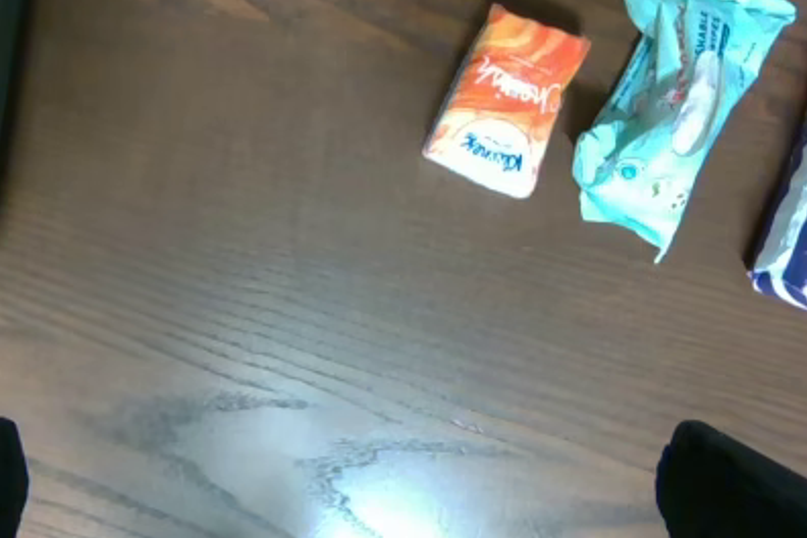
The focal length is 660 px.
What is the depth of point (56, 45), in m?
0.340
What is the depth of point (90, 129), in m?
0.339
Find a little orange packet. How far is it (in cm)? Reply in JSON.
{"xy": [490, 137], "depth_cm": 28.6}
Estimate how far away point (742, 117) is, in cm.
30.8
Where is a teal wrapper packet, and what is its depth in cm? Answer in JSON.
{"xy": [712, 21], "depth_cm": 27.1}
